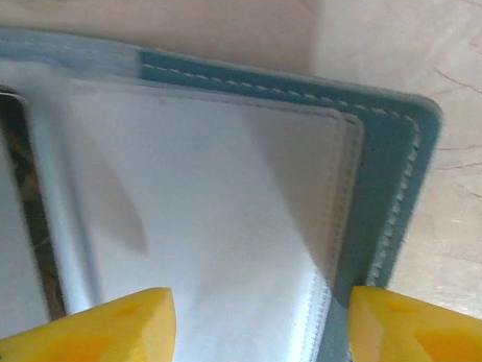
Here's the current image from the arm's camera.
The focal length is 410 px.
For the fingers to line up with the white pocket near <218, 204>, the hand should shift one centimetre to the left.
